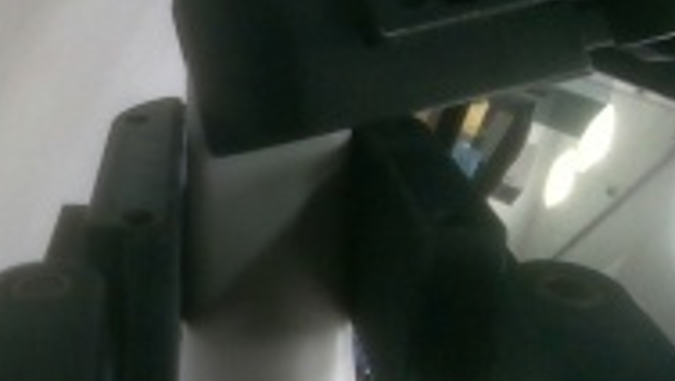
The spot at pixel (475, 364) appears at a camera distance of 2.8 inches.
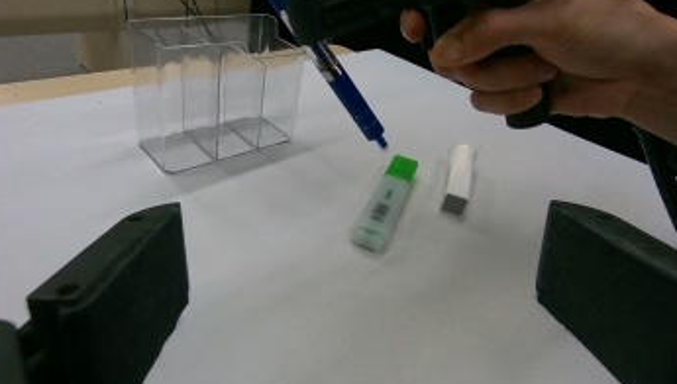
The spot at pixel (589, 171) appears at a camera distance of 18.6 inches.
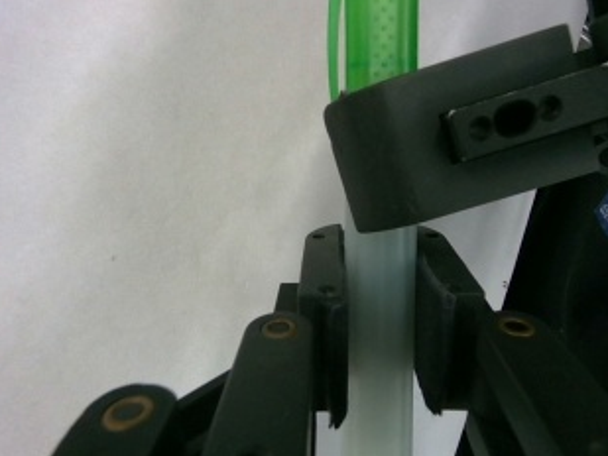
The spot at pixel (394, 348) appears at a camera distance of 3.3 inches.
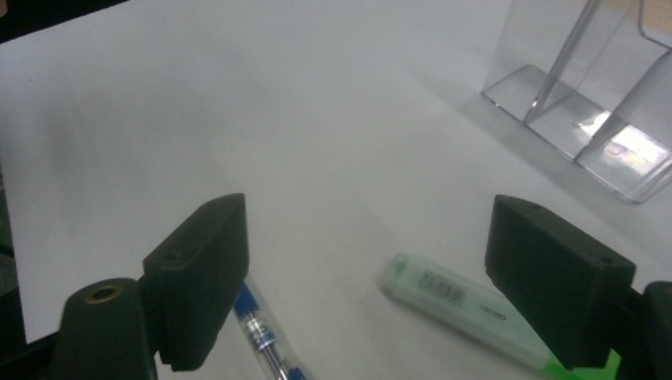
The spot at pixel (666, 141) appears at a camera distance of 6.8 inches.
